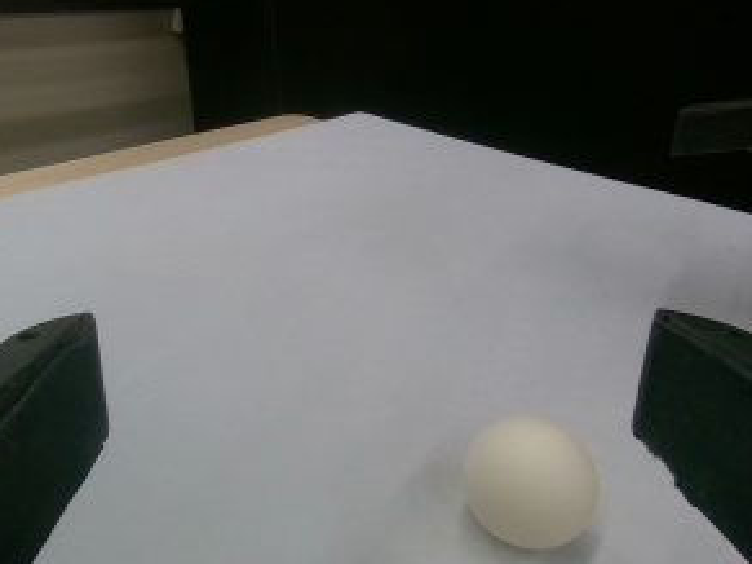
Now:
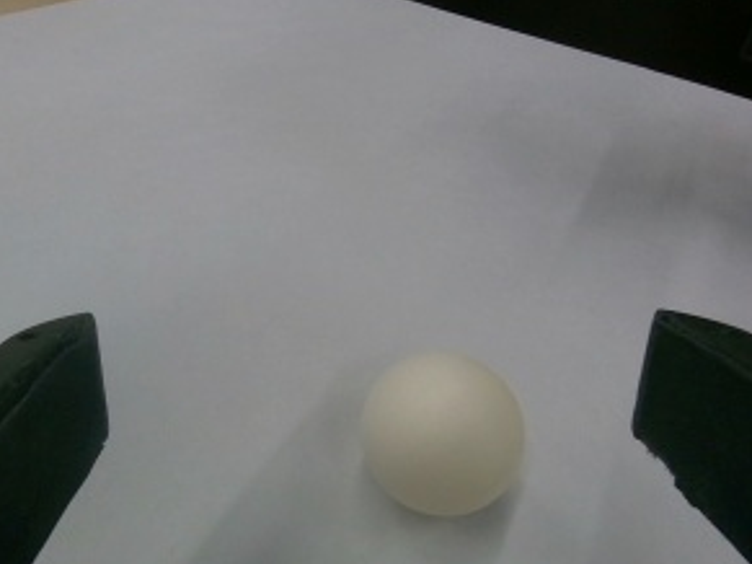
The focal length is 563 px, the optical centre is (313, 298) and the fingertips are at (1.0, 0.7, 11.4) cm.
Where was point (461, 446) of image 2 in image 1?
[547, 485]
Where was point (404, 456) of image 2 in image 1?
[501, 493]
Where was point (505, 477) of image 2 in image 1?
[584, 520]
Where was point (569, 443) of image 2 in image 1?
[640, 508]
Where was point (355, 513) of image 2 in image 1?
[458, 547]
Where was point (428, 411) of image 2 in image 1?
[520, 456]
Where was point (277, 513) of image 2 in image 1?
[393, 543]
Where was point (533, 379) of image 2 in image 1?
[608, 455]
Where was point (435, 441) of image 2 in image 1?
[526, 480]
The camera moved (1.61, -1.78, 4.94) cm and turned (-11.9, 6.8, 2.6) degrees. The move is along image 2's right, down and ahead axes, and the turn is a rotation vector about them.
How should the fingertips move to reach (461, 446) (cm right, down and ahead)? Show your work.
Match in image 1: (547, 485)
Lens distortion: small
Corrected for the turn = (547, 485) rotated by (11.9, -6.8, -2.6) degrees = (469, 349)
Shift in y = 349 - 446 = -97 px
Pixels from centre = 349 - 298 = 51 px
Depth = (focal length × move down - pixels from centre × move ahead) / shift = (563 × (-1.78) - 51 × 4.94) / (-97) = (-1002.14 - 251.94) / (-97) = -1254.08 / (-97) = 12.9 cm
Right of the camera = (x - centre x) × depth / focal length = (461 - 313) × 12.9 / 563 = 3.4 cm
Down from the camera = (y - centre y) × depth / focal length = (446 - 298) × 12.9 / 563 = 3.4 cm
From the fingertips = (right, down, depth) - fingertips = (3.4, 3.4, 12.9) - (1.0, 0.7, 11.4) = (2.4, 2.7, 1.5) cm
Would closing now pinch that exact spot? no
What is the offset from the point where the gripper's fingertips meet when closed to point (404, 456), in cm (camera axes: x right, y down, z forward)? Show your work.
Match in image 1: (501, 493)
Lens distortion: small
Corrected for the turn = (501, 493) rotated by (11.9, -6.8, -2.6) degrees = (428, 359)
Shift in y = 359 - 456 = -97 px
Pixels from centre = 359 - 298 = 61 px
Depth = (focal length × move down - pixels from centre × move ahead) / shift = (563 × (-1.78) - 61 × 4.94) / (-97) = (-1002.14 - 301.34) / (-97) = -1303.48 / (-97) = 13.4 cm
Right of the camera = (x - centre x) × depth / focal length = (404 - 313) × 13.4 / 563 = 2.2 cm
Down from the camera = (y - centre y) × depth / focal length = (456 - 298) × 13.4 / 563 = 3.8 cm
From the fingertips = (right, down, depth) - fingertips = (2.2, 3.8, 13.4) - (1.0, 0.7, 11.4) = (1.2, 3.1, 2.0) cm
Would closing now pinch that exact spot? no
